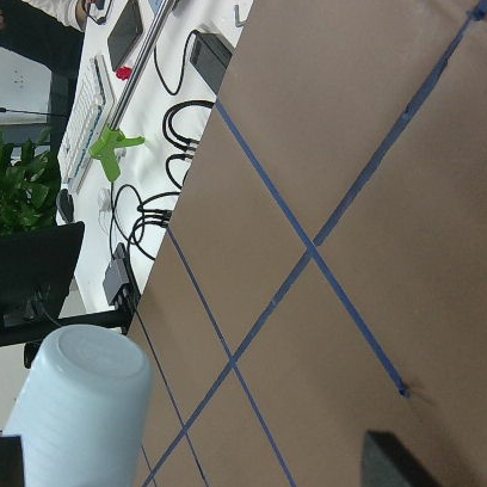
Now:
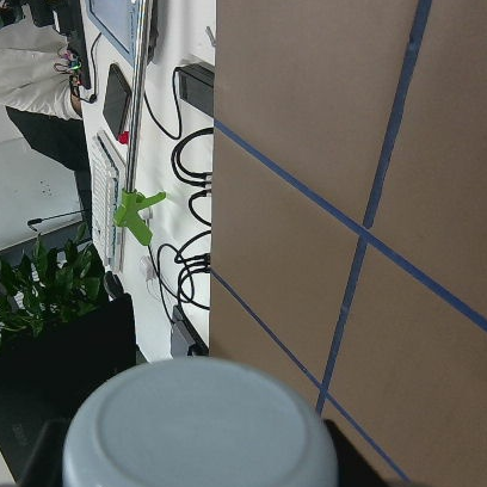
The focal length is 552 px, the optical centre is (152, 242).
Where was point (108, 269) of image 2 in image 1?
[64, 186]
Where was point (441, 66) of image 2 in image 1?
[421, 142]
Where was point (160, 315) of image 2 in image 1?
[103, 247]
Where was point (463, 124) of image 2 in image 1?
[421, 195]
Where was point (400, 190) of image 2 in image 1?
[353, 226]
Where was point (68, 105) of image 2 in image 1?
[71, 11]
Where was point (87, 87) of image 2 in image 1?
[99, 7]
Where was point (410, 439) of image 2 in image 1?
[289, 421]
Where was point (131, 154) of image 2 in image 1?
[126, 94]
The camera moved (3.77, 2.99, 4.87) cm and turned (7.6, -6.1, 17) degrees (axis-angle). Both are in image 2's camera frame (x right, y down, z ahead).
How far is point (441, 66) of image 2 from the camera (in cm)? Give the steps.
Match in image 1: (421, 142)
Lens distortion: small
Corrected for the turn = (421, 142) rotated by (-7.6, 6.1, -17) degrees = (457, 127)
Shift in y = 127 - 66 = 61 px
Pixels from centre = 127 - 242 = -115 px
Depth = (focal length × move down - pixels from centre × move ahead) / shift = (552 × 2.99 - (-115) × 4.87) / 61 = (1650.48 - (-560.05)) / 61 = 2210.53 / 61 = 36.2 cm
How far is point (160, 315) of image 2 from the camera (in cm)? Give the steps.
Match in image 1: (103, 247)
Lens distortion: small
Corrected for the turn = (103, 247) rotated by (-7.6, 6.1, -17) degrees = (175, 325)
Shift in x = 175 - 160 = 15 px
Pixels from centre = 175 - 152 = 23 px
Depth = (focal length × move right - pixels from centre × move ahead) / shift = (552 × 3.77 - 23 × 4.87) / 15 = (2081.04 - 112.01) / 15 = 1969.03 / 15 = 131.3 cm
